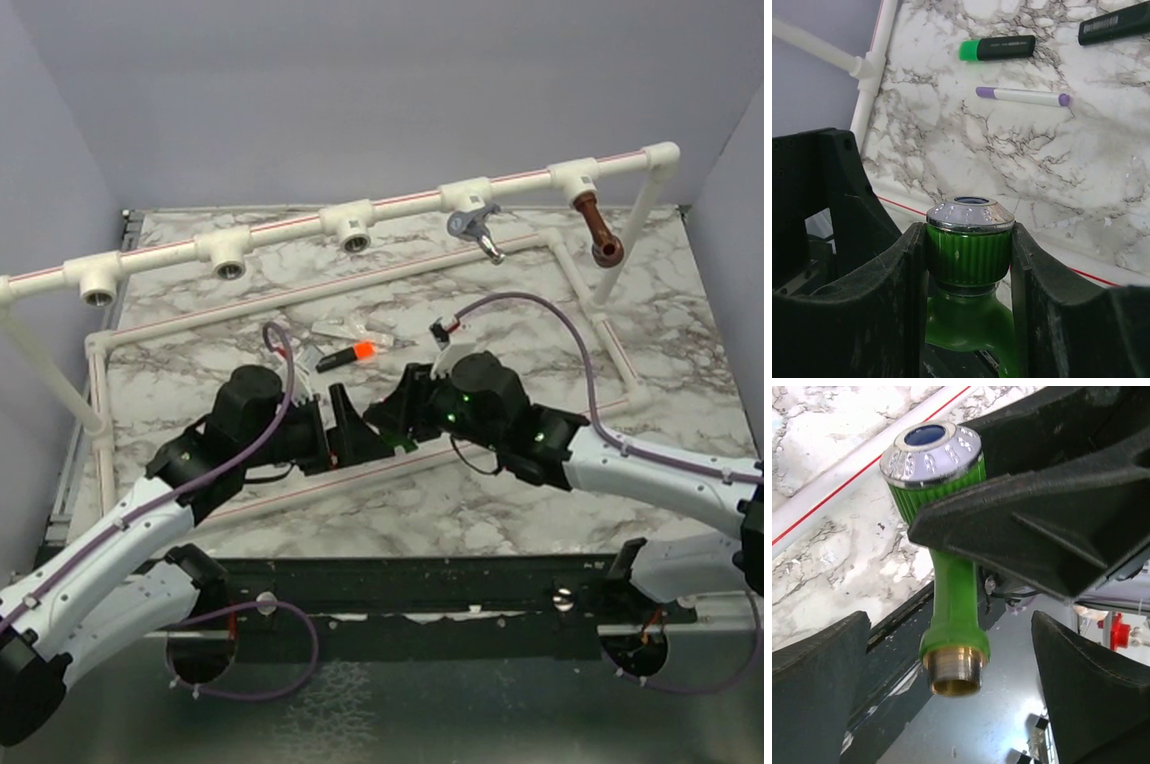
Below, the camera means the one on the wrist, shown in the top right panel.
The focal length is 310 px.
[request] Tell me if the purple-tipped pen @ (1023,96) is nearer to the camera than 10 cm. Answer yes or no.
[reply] no
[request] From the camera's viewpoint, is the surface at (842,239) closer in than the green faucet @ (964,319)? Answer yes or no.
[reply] no
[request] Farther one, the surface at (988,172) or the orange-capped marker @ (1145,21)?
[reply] surface at (988,172)
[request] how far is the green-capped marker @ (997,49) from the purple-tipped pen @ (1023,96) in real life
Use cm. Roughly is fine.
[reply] 7
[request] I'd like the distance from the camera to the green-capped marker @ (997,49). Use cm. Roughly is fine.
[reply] 36
